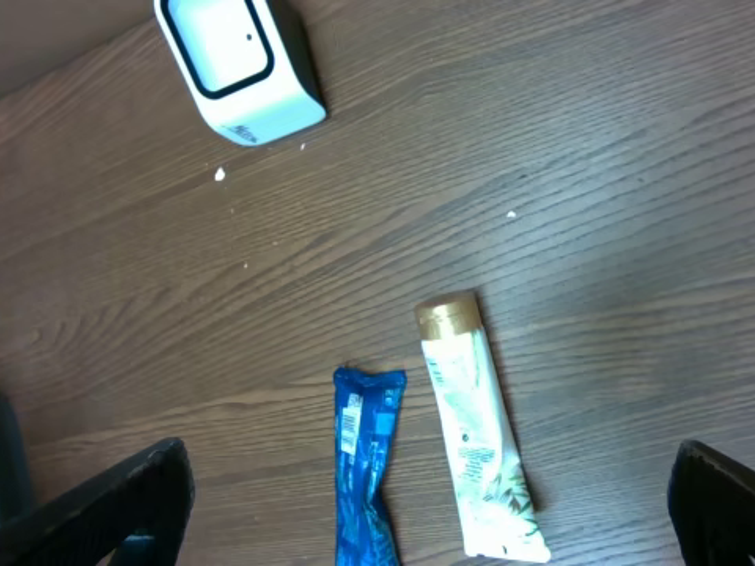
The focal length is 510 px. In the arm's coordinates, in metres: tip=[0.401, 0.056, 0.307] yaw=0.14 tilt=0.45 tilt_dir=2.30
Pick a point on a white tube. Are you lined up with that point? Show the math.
White tube: pixel (500, 529)
Going straight down, the gripper lands at: (536, 302)
Gap right in the image ≈ -0.022 m
Gap up in the image ≈ -0.168 m
Image right, in the arm's axes = (cos(yaw), sin(yaw)) = (cos(0.14), sin(0.14)) = (0.990, 0.140)
Image up, in the arm's axes = (-sin(yaw), cos(yaw)) = (-0.140, 0.990)
Move = gap right · image right + gap up · image up = -0.022 · (0.990, 0.140) + (-0.168) · (-0.140, 0.990) = (0.002, -0.169) m
New position = tip + move = (0.401, 0.056) + (0.002, -0.169) = (0.403, -0.113) m
Distance to move = √(0.002² + (-0.169)²) = 0.169 m
Lined up (within 0.02 m)? 0.169 ≥ 0.02, so no
